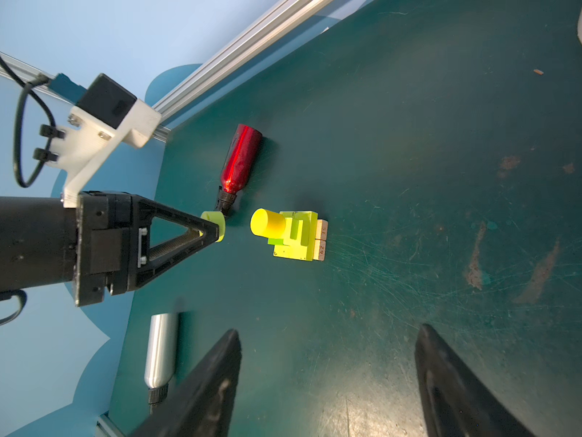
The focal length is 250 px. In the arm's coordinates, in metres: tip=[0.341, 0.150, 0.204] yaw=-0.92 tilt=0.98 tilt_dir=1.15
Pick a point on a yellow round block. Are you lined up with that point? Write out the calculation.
Yellow round block: pixel (267, 220)
Where the gripper would land if lowered straight down: (432, 312)
Gap right in the image: about -0.151 m
Gap up in the image: about 0.095 m
Image right, in the arm's axes = (cos(yaw), sin(yaw)) = (cos(-0.92), sin(-0.92)) = (0.606, -0.796)
Image up, in the arm's axes = (-sin(yaw), cos(yaw)) = (0.796, 0.606)
Move = gap right * image right + gap up * image up = -0.151 * (0.606, -0.796) + 0.095 * (0.796, 0.606) = (-0.016, 0.178) m
Target = tip + move = (0.341, 0.150) + (-0.016, 0.178) = (0.325, 0.328) m
Length of the move = sqrt((-0.016)^2 + 0.178^2) = 0.179 m
Lined up (within 0.02 m)? 0.179 >= 0.02, so no
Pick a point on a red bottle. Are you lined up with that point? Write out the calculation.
Red bottle: pixel (247, 137)
Where the gripper would land if lowered straight down: (432, 312)
Gap right in the image: about -0.262 m
Gap up in the image: about 0.267 m
Image right, in the arm's axes = (cos(yaw), sin(yaw)) = (cos(-0.92), sin(-0.92)) = (0.606, -0.796)
Image up, in the arm's axes = (-sin(yaw), cos(yaw)) = (0.796, 0.606)
Move = gap right * image right + gap up * image up = -0.262 * (0.606, -0.796) + 0.267 * (0.796, 0.606) = (0.054, 0.370) m
Target = tip + move = (0.341, 0.150) + (0.054, 0.370) = (0.395, 0.520) m
Length of the move = sqrt(0.054^2 + 0.370^2) = 0.374 m
Lined up (within 0.02 m)? 0.374 >= 0.02, so no
